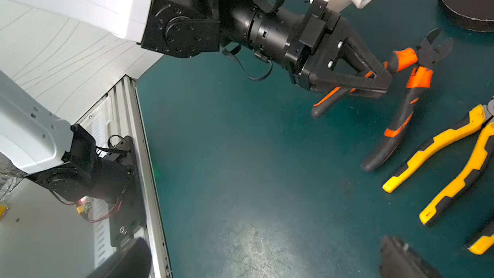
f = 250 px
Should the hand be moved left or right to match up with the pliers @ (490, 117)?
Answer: right
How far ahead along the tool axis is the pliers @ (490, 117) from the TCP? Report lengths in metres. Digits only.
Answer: 0.16
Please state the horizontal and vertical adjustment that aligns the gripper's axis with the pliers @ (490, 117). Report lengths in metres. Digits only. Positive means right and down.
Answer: 0.23, 0.02
